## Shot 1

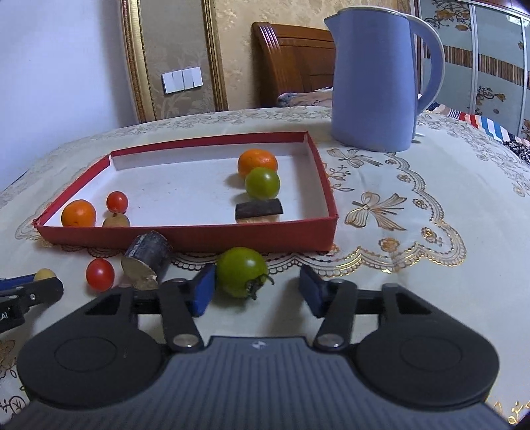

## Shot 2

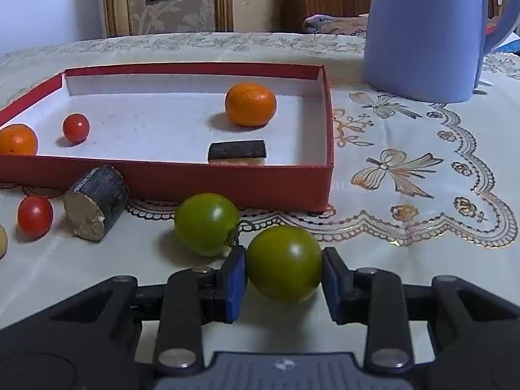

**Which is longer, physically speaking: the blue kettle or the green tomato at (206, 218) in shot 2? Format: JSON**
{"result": "blue kettle"}

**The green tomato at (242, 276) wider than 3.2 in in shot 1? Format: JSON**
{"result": false}

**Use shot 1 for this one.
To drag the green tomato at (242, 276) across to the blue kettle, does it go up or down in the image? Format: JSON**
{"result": "up"}

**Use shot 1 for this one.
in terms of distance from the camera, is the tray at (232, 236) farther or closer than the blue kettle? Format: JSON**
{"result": "closer"}

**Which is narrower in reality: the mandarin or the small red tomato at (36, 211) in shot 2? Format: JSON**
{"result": "small red tomato"}

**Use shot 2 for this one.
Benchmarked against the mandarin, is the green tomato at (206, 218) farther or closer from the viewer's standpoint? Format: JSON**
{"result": "closer"}

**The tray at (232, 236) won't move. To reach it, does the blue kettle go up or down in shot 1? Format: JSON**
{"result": "down"}

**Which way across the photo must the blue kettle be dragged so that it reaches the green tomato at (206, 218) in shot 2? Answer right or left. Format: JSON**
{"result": "left"}

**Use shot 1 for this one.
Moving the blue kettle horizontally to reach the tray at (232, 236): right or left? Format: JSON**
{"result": "left"}

